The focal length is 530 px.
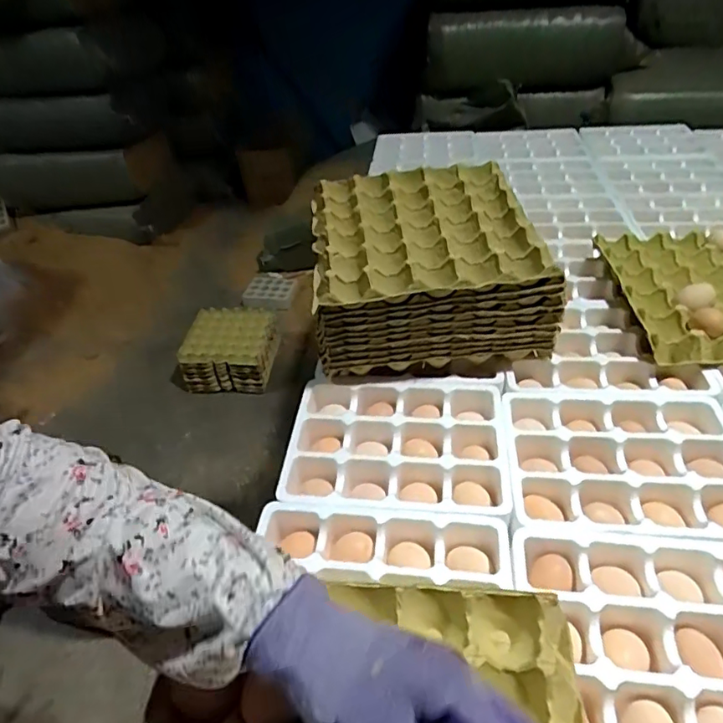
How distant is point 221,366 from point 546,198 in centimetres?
119.3

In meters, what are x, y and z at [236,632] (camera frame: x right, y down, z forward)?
(-0.063, 0.137, 0.269)

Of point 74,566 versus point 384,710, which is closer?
point 384,710

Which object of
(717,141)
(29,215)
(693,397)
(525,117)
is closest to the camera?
(693,397)

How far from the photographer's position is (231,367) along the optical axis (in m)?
1.836

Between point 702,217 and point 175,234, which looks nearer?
point 702,217

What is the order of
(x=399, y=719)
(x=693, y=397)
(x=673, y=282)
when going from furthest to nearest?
(x=673, y=282), (x=693, y=397), (x=399, y=719)

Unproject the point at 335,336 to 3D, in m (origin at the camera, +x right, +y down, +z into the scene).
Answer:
(-0.031, -0.029, 0.634)

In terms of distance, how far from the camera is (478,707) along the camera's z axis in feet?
0.787

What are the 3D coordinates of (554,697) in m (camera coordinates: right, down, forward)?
(0.123, 0.213, 0.338)

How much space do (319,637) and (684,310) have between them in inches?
25.22

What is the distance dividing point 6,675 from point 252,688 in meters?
1.294

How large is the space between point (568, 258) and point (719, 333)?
0.940 ft

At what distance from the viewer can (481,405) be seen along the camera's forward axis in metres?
0.660

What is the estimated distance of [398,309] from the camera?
0.608m

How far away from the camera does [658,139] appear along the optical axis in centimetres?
122.6

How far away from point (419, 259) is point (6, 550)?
1.621ft

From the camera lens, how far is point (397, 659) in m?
0.253

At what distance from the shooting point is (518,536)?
0.514m

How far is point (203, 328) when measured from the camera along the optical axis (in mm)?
1915

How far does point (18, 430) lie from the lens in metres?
0.310

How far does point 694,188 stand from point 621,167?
0.526ft
